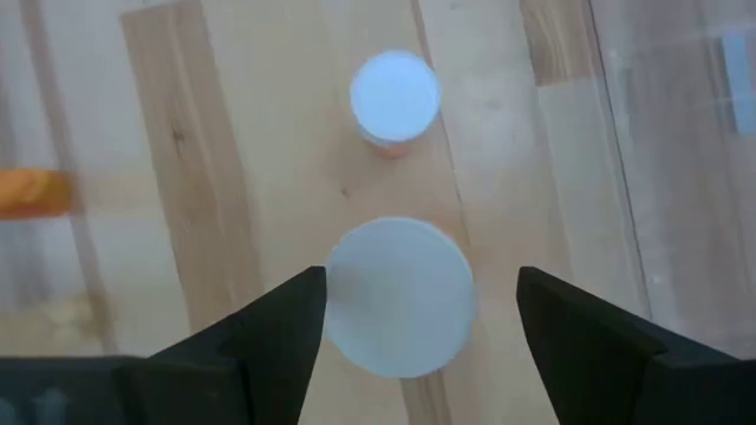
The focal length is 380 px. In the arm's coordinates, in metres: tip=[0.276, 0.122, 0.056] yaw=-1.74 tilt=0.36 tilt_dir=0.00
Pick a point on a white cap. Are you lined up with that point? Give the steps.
White cap: at (395, 92)
Where the gripper would land: (417, 277)
Gap right in the picture ≈ -0.007 m
Gap up in the picture ≈ 0.056 m
Picture right, in the arm's axes = (cos(yaw), sin(yaw)) = (cos(-1.74), sin(-1.74)) = (-0.168, -0.986)
Picture up, in the arm's axes = (-sin(yaw), cos(yaw)) = (0.986, -0.168)
Move = gap right × picture right + gap up × picture up = -0.007 × (-0.168, -0.986) + 0.056 × (0.986, -0.168) = (0.056, -0.003) m
Target = tip + move = (0.276, 0.122) + (0.056, -0.003) = (0.332, 0.119) m
Length of the move = √(0.056² + (-0.003)²) = 0.056 m
Lined up (within 0.02 m)? 0.056 ≥ 0.02, so no
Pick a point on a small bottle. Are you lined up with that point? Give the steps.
Small bottle: at (36, 190)
Where the gripper would land: (417, 277)
Gap right in the picture ≈ -0.161 m
Gap up in the picture ≈ 0.028 m
Picture right, in the arm's axes = (cos(yaw), sin(yaw)) = (cos(-1.74), sin(-1.74)) = (-0.168, -0.986)
Picture up, in the arm's axes = (-sin(yaw), cos(yaw)) = (0.986, -0.168)
Move = gap right × picture right + gap up × picture up = -0.161 × (-0.168, -0.986) + 0.028 × (0.986, -0.168) = (0.055, 0.154) m
Target = tip + move = (0.276, 0.122) + (0.055, 0.154) = (0.331, 0.276) m
Length of the move = √(0.055² + 0.154²) = 0.164 m
Lined up (within 0.02 m)? 0.164 ≥ 0.02, so no
